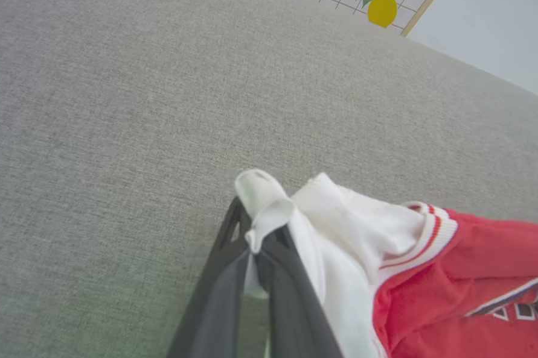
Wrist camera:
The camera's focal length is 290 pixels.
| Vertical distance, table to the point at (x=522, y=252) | 5 cm |
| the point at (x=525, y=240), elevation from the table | 5 cm |
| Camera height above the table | 14 cm |
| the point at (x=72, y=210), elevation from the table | 0 cm |
